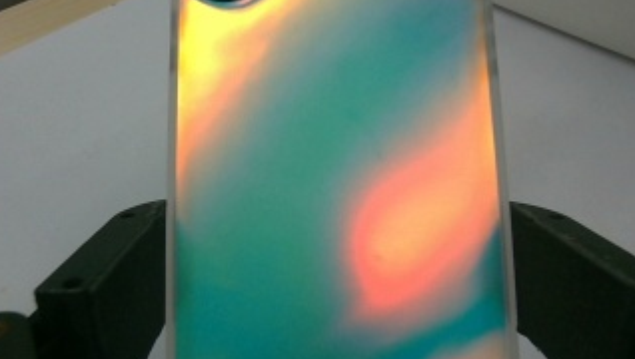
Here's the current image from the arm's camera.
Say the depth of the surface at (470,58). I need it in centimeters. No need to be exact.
8 cm, roughly.
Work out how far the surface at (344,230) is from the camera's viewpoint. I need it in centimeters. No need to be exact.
The camera is 8 cm from the surface at (344,230).
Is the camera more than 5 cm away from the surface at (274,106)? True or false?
True
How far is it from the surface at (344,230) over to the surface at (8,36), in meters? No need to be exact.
It comes to 0.35 m.
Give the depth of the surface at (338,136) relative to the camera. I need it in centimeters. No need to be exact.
Its depth is about 8 cm.
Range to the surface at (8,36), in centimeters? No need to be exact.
32 cm from the camera.
